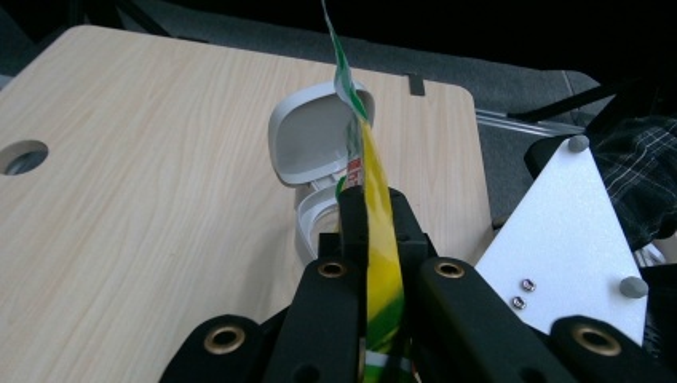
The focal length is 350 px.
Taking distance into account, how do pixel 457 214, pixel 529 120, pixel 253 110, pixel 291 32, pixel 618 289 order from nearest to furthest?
pixel 618 289
pixel 457 214
pixel 253 110
pixel 529 120
pixel 291 32

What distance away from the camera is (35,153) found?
37.8cm

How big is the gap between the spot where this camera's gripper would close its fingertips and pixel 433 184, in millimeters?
308

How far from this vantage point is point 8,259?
30.7cm

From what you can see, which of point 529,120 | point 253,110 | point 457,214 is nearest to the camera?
point 457,214

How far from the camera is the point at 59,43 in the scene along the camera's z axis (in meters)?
0.479

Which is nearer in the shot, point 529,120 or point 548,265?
point 548,265

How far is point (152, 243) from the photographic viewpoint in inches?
12.94

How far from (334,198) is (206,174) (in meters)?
0.179

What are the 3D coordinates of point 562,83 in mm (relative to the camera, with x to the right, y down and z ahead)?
(1056, -510, 1621)

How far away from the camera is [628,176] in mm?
288

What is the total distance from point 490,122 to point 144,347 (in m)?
1.420

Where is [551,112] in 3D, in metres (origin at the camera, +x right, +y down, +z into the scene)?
(0.852, -0.318, 1.377)

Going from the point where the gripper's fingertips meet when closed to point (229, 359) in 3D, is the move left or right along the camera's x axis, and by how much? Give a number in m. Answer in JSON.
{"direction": "left", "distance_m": 0.026}

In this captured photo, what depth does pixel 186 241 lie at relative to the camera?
0.333 metres

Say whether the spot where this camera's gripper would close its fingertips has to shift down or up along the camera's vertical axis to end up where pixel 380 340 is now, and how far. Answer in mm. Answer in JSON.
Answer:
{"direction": "down", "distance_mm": 23}

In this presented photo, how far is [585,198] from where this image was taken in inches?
5.12

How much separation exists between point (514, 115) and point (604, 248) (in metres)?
1.475

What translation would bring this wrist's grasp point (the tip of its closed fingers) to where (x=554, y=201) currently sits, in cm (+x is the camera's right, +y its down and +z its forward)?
(7.2, -0.4, 1.7)

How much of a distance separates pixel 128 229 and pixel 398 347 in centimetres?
34.0

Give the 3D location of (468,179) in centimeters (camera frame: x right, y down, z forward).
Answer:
(15.5, -1.5, 41.4)

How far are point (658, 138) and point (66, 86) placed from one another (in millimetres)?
639

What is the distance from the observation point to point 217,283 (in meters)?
0.313

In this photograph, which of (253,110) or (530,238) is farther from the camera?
(253,110)

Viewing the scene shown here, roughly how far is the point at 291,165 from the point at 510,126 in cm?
138.3

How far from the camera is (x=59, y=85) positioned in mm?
434
